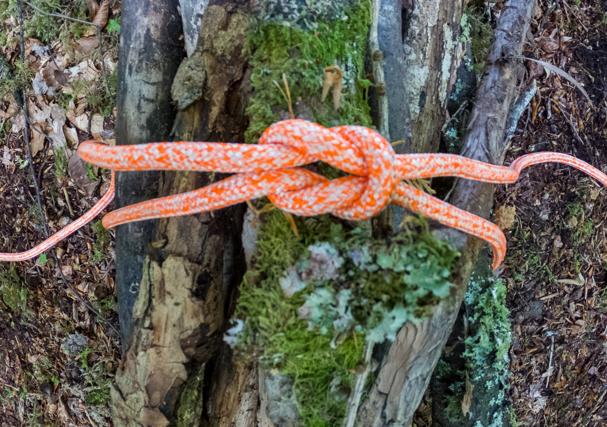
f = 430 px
Input: how far between the thin stick at pixel (550, 363) and the fallen leaf at pixel (561, 73)
[A] 26.5 cm
[B] 14.7 cm
[C] 47.7 cm
Output: [A] 26.5 cm
Input: Quick check: width of the thin stick at pixel (550, 363) in cm?
Output: 0.3 cm
Input: How much does the fallen leaf at pixel (561, 73) measure along its longest side?
[A] 6.5 cm
[B] 9.5 cm
Output: [A] 6.5 cm
Input: Estimate how far from the lens the thin stick at pixel (550, 363) is.
[A] 41.3 cm
[B] 23.9 cm
[C] 123.2 cm
[D] 71.3 cm
Output: [A] 41.3 cm
Input: What's the real length of the thin stick at pixel (550, 363), longest dimension?
[A] 5.0 cm
[B] 1.6 cm
[C] 2.4 cm
[D] 3.4 cm
Output: [A] 5.0 cm
